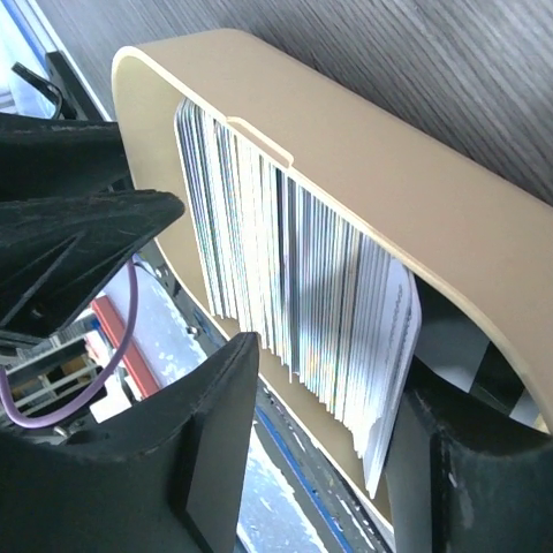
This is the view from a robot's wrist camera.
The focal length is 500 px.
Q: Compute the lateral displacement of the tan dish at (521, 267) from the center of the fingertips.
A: 0.038 m right
